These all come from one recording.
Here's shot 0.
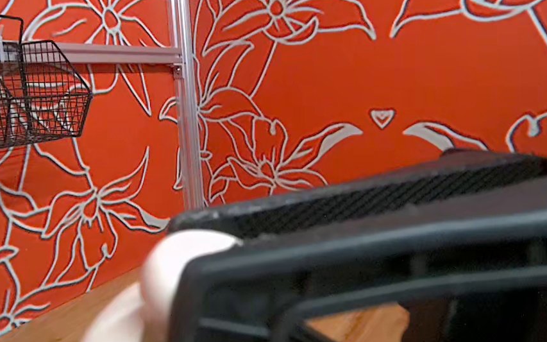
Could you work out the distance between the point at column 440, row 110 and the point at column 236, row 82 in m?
0.408
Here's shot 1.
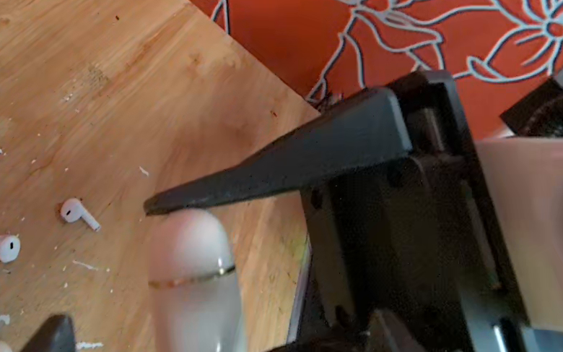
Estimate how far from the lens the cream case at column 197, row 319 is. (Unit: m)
0.123
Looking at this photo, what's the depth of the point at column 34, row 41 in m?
0.431
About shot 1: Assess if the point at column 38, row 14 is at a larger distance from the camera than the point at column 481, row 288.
yes
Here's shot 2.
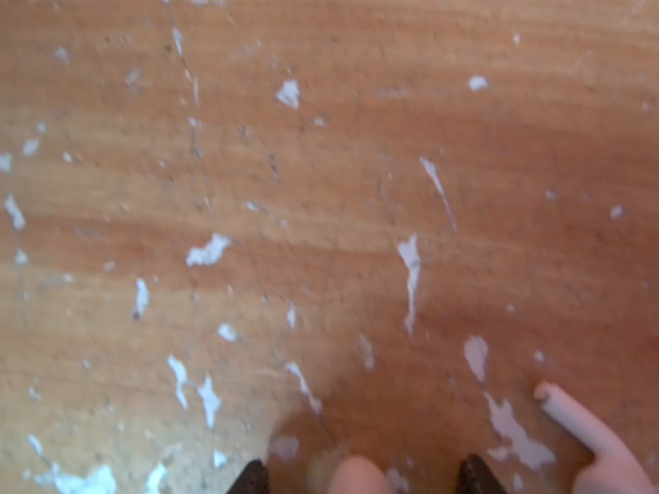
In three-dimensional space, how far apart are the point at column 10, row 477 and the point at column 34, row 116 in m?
0.089
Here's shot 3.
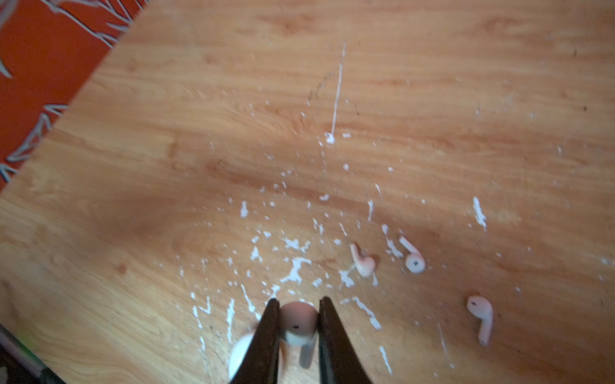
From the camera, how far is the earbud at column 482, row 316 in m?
0.178
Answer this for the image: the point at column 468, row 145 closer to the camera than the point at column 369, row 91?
yes
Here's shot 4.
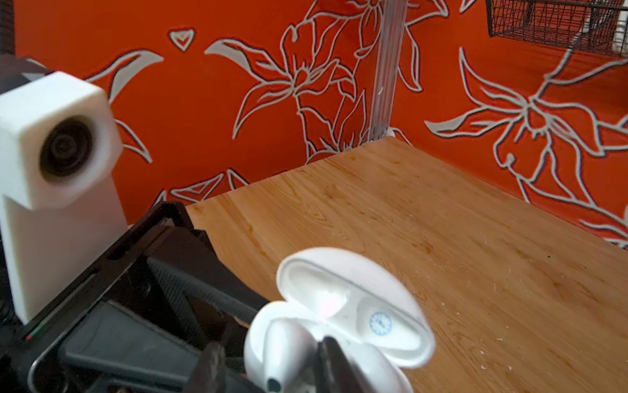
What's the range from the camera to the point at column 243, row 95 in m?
0.658
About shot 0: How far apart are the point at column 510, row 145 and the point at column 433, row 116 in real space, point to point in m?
0.121
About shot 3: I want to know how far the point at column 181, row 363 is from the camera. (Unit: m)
0.221
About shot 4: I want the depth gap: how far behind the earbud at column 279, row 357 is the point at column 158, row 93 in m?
0.450
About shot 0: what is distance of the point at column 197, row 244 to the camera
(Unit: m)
0.062
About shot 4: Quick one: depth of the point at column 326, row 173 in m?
0.734
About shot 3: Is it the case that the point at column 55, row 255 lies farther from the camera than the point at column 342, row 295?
yes
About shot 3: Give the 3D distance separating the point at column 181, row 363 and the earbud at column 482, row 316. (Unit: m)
0.285
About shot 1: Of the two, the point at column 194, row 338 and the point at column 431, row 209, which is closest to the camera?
point at column 194, row 338
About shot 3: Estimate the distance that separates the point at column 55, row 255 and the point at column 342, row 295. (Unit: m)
0.408
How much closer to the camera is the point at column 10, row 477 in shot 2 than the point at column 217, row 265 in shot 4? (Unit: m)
0.035
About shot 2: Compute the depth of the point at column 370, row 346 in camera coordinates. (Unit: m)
0.102
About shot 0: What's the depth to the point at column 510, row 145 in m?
0.702
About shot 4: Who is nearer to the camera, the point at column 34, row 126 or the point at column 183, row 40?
point at column 34, row 126
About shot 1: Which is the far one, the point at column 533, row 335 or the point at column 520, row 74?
point at column 520, row 74
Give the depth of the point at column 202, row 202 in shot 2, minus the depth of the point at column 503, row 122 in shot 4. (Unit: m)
-0.602
